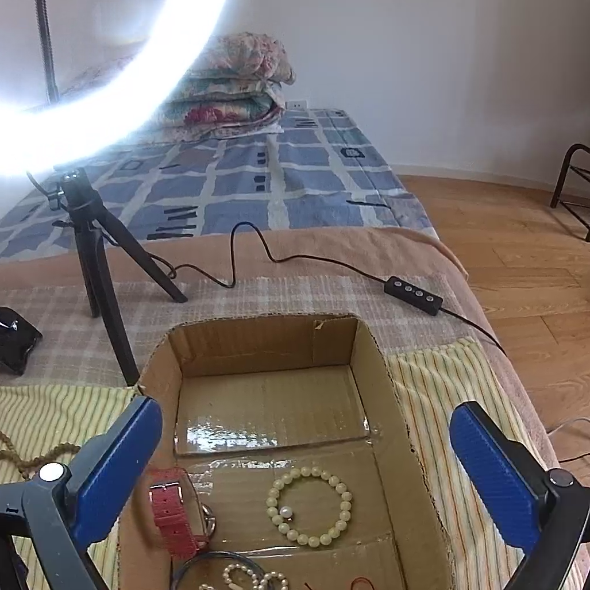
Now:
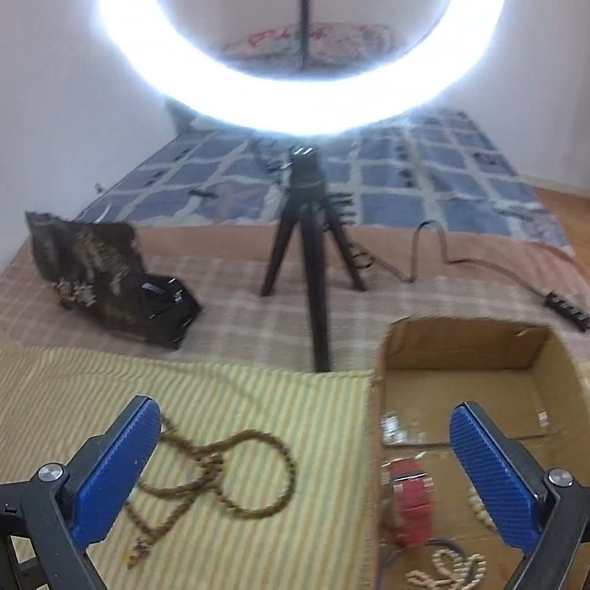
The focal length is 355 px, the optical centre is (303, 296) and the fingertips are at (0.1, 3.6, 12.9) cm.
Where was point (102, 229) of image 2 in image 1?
out of view
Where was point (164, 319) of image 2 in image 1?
[5, 348]
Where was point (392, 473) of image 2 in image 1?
[153, 481]
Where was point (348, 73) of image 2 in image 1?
[86, 98]
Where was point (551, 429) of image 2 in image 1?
[371, 430]
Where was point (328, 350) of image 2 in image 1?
[135, 365]
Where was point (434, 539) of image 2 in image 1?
[223, 552]
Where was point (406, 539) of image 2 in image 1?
[172, 550]
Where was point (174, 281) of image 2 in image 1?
[9, 311]
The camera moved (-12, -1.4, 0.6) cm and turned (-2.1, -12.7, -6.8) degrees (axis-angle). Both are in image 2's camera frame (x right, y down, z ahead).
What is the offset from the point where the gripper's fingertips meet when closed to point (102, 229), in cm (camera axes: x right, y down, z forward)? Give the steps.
In image 1: out of view, so can't triangulate
Depth by eye ≈ 28.3 cm
Right of the camera ≈ -18.4 cm
Down from the camera ≈ -6.1 cm
Offset = (right, down, depth) − fingertips = (-18.4, -6.1, 28.3) − (0.1, 3.6, 12.9) = (-18.5, -9.7, 15.4) cm
Would the fingertips close on that exact spot? no
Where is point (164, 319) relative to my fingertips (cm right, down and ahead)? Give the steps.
In image 1: (5, 348)
Lens distortion: too large to triangulate
Depth by eye ≈ 33.6 cm
Right of the camera ≈ -14.0 cm
Down from the camera ≈ 2.3 cm
Offset = (right, down, depth) − fingertips = (-14.0, 2.3, 33.6) − (0.1, 3.6, 12.9) = (-14.1, -1.3, 20.7) cm
Would the fingertips close on that exact spot? no
